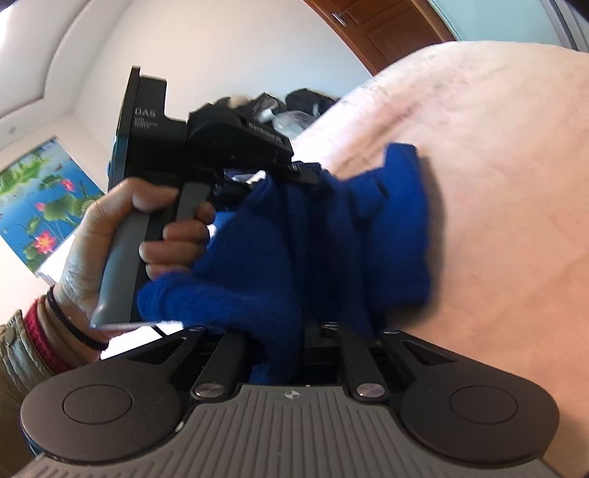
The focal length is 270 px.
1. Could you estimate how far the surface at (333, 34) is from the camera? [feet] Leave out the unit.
5.7
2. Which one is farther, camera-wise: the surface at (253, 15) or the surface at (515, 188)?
surface at (253, 15)
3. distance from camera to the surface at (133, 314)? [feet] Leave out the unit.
0.5
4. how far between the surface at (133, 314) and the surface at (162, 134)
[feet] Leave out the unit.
0.4
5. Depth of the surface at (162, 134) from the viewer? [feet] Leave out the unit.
0.5
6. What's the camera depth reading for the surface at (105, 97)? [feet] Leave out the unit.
7.2
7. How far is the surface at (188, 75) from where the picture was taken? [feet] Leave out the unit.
6.8
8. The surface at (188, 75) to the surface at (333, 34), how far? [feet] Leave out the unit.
4.4
